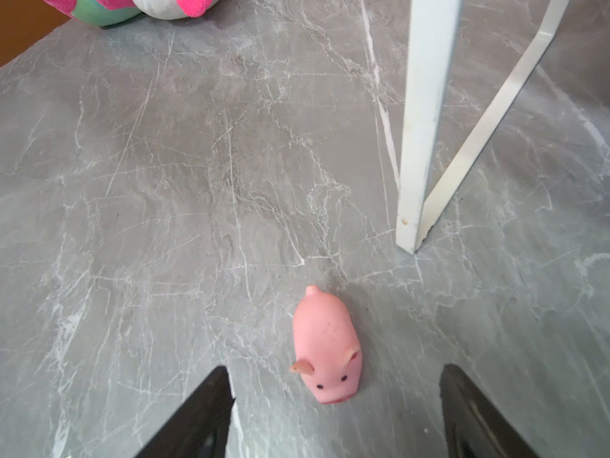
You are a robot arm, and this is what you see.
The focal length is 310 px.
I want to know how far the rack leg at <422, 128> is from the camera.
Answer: It's 0.093 metres away.
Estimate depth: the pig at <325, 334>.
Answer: About 0.147 metres.
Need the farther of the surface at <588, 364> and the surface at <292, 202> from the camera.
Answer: The surface at <292, 202> is the farther one.
